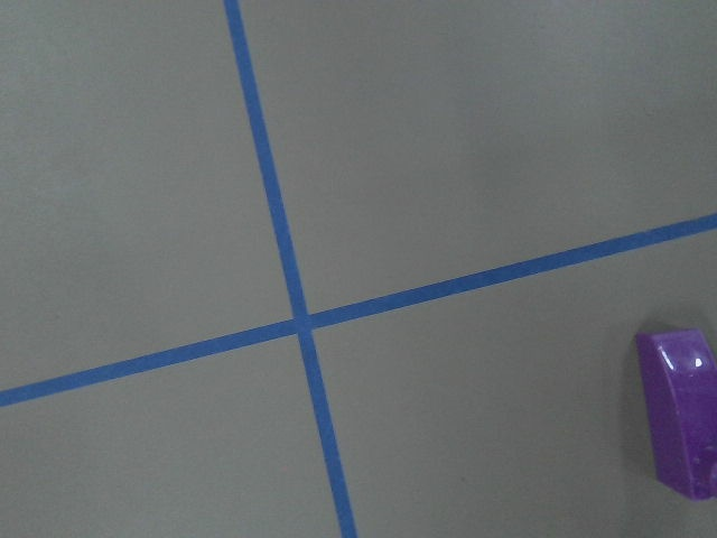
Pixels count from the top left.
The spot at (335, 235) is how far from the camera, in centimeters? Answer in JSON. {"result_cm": 35.0}
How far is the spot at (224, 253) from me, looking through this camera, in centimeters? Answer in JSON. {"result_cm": 35.1}
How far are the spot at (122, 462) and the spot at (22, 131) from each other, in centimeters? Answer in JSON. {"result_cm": 23.6}
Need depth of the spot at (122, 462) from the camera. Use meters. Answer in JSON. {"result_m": 0.343}
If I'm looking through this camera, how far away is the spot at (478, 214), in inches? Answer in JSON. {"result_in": 13.8}
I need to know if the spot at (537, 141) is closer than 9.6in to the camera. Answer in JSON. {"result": false}
